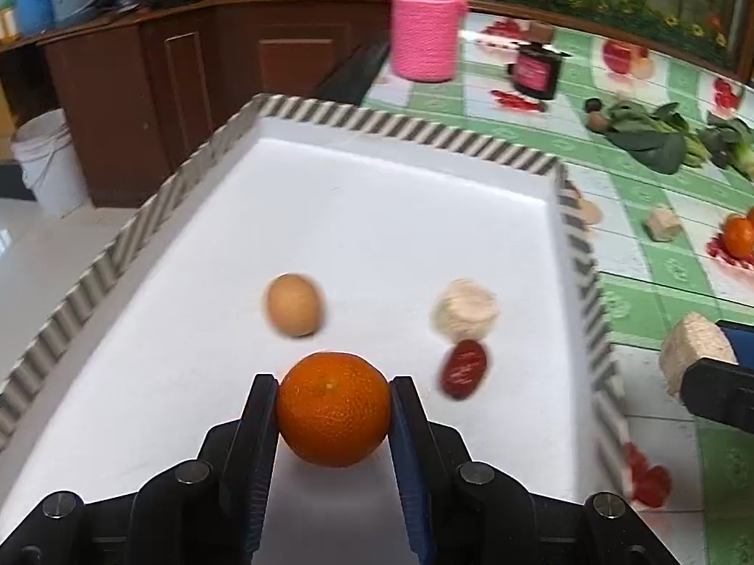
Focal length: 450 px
If I tell you to grab whichever is farther right in the image, which do you take, the brown round fruit at pixel (293,304) or the beige chunk?
=> The beige chunk
A point one quarter of the way from the red date toward the brown round fruit at pixel (293,304) lies on which side of the red date, left or right?
=> Left
